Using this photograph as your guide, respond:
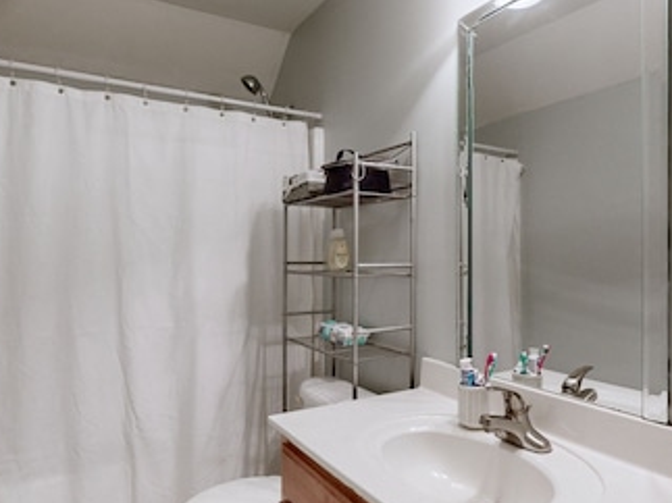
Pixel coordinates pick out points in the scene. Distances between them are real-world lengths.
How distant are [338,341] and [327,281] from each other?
1.73ft

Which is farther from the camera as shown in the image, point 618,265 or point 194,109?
point 194,109

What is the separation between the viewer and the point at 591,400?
1003 mm

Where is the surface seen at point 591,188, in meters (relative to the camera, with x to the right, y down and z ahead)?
(0.60, -0.15, 1.04)

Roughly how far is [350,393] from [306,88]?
147 cm

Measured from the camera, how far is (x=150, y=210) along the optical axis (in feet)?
6.41

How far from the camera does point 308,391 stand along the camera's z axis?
1.82 meters

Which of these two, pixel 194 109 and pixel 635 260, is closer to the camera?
pixel 635 260

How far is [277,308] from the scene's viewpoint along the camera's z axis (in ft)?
7.05

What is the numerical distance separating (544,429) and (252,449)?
1.42 meters

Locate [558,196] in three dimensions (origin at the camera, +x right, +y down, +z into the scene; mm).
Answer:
(560, -137, 1124)

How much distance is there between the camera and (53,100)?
71.7 inches

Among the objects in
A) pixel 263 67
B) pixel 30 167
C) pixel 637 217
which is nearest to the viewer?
pixel 637 217

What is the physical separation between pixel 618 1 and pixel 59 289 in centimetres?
196

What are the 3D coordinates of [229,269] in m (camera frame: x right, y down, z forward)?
(-0.44, 0.08, 2.07)

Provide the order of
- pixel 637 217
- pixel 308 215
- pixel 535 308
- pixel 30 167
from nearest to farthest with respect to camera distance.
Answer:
pixel 637 217
pixel 535 308
pixel 30 167
pixel 308 215

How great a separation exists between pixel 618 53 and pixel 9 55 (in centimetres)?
253

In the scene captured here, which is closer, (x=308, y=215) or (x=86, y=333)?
(x=86, y=333)

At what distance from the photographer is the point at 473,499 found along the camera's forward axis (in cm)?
103

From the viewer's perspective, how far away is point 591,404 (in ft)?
3.27

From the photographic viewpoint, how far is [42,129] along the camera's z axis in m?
1.80

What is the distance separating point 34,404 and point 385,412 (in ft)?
4.34

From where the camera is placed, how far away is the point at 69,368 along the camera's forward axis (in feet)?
5.99
